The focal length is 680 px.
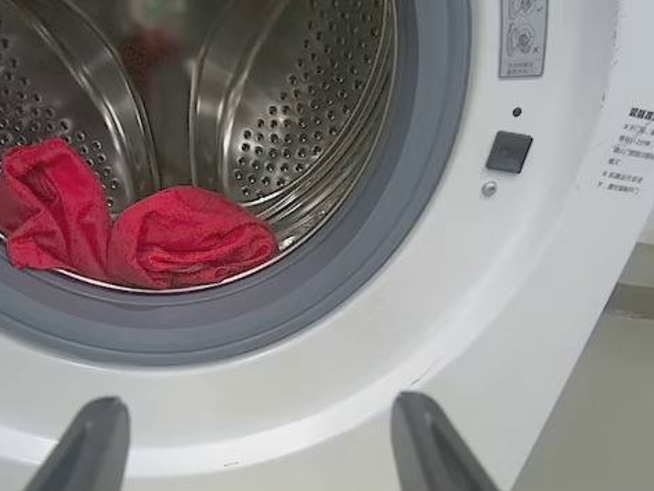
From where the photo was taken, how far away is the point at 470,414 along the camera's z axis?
0.47 metres

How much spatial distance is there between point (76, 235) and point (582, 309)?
339 millimetres

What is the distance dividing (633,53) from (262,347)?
0.27 meters

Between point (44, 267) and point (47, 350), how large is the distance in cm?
6.4

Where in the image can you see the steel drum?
(162, 127)

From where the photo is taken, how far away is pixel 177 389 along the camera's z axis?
0.44 metres

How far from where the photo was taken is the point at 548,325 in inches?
17.68

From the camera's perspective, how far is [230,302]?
43.9 centimetres

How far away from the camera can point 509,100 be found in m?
0.40

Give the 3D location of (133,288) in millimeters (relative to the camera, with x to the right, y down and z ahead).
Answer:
(-137, 31, 465)

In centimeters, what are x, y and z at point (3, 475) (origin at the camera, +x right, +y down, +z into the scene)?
(-21.4, 15.2, 41.6)

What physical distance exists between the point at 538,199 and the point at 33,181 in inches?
12.95

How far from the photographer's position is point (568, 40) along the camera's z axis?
389 millimetres

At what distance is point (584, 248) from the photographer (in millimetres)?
429

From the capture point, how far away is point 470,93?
39.2 cm
